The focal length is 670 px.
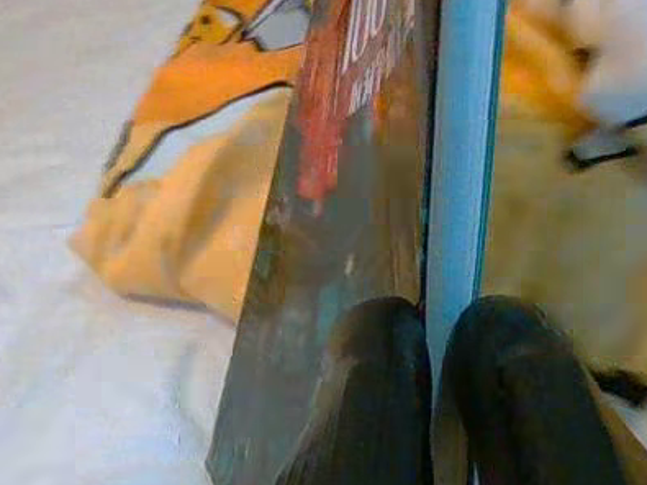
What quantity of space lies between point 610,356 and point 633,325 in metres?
0.010

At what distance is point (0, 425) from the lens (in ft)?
0.889

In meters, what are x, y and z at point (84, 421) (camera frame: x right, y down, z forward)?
(-0.089, 0.067, 0.255)

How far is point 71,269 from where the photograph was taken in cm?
34.1

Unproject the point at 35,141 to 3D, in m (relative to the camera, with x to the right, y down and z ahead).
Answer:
(-0.202, -0.071, 0.495)

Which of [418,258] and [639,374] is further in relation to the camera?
[639,374]

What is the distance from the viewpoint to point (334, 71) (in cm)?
20.1

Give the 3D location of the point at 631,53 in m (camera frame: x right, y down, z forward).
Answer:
(0.106, -0.065, 0.221)

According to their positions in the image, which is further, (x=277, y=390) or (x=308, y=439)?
(x=277, y=390)

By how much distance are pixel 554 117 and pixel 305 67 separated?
0.090 m

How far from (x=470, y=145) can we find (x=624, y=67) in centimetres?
15.4

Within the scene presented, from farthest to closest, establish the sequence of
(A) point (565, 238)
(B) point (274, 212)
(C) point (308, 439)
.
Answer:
1. (B) point (274, 212)
2. (A) point (565, 238)
3. (C) point (308, 439)

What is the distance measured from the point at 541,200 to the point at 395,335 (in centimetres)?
14.1

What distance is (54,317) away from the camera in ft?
1.032

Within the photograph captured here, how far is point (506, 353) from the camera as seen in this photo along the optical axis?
3.00 inches

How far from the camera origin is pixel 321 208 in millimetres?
190

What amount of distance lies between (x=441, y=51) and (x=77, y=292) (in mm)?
265

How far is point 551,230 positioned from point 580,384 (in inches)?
5.31

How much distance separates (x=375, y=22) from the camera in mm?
164

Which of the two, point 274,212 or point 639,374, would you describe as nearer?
point 639,374

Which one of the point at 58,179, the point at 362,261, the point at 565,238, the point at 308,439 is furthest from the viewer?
the point at 58,179

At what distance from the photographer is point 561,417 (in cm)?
6.5

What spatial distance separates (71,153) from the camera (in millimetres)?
453
